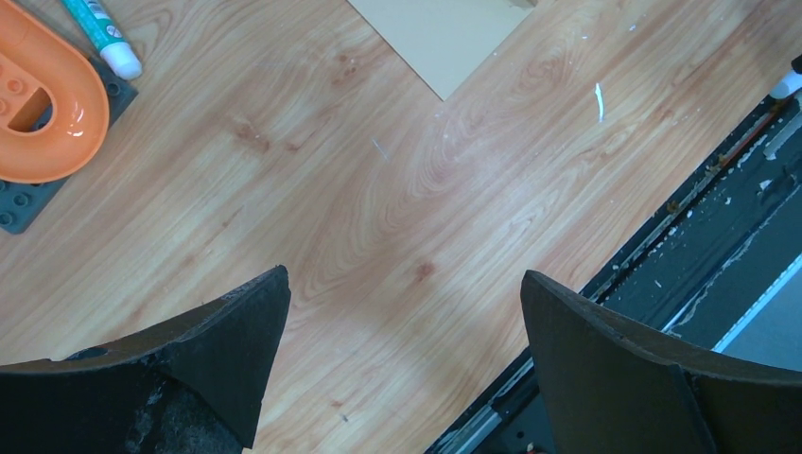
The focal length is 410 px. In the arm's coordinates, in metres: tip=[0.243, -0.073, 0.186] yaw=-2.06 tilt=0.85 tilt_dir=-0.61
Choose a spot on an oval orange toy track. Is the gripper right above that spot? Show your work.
Oval orange toy track: at (48, 76)
Going straight down, the gripper lands at: (373, 240)
Gap right in the image ≈ -0.209 m
Gap up in the image ≈ 0.105 m
Image right, in the arm's axes = (cos(yaw), sin(yaw)) = (cos(-2.06), sin(-2.06)) = (-0.470, -0.883)
Image up, in the arm's axes = (-sin(yaw), cos(yaw)) = (0.883, -0.470)
Move = gap right × image right + gap up × image up = -0.209 × (-0.470, -0.883) + 0.105 × (0.883, -0.470) = (0.191, 0.135) m
Target = tip + move = (0.243, -0.073) + (0.191, 0.135) = (0.434, 0.062) m
Distance to move = √(0.191² + 0.135²) = 0.234 m
Lined up (within 0.02 m)? 0.234 ≥ 0.02, so no
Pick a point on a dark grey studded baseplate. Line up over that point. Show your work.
Dark grey studded baseplate: at (26, 199)
Going straight down, the gripper lands at: (373, 240)
Gap right in the image ≈ -0.234 m
Gap up in the image ≈ 0.027 m
Image right, in the arm's axes = (cos(yaw), sin(yaw)) = (cos(-2.06), sin(-2.06)) = (-0.470, -0.883)
Image up, in the arm's axes = (-sin(yaw), cos(yaw)) = (0.883, -0.470)
Move = gap right × image right + gap up × image up = -0.234 × (-0.470, -0.883) + 0.027 × (0.883, -0.470) = (0.134, 0.194) m
Target = tip + move = (0.243, -0.073) + (0.134, 0.194) = (0.377, 0.121) m
Distance to move = √(0.134² + 0.194²) = 0.236 m
Lined up before the move (within 0.02 m)? 0.236 ≥ 0.02, so no
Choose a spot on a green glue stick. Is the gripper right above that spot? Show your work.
Green glue stick: at (104, 30)
Going straight down, the gripper lands at: (373, 240)
Gap right in the image ≈ -0.180 m
Gap up in the image ≈ 0.139 m
Image right, in the arm's axes = (cos(yaw), sin(yaw)) = (cos(-2.06), sin(-2.06)) = (-0.470, -0.883)
Image up, in the arm's axes = (-sin(yaw), cos(yaw)) = (0.883, -0.470)
Move = gap right × image right + gap up × image up = -0.180 × (-0.470, -0.883) + 0.139 × (0.883, -0.470) = (0.207, 0.094) m
Target = tip + move = (0.243, -0.073) + (0.207, 0.094) = (0.450, 0.021) m
Distance to move = √(0.207² + 0.094²) = 0.227 m
Lined up (within 0.02 m)? 0.227 ≥ 0.02, so no
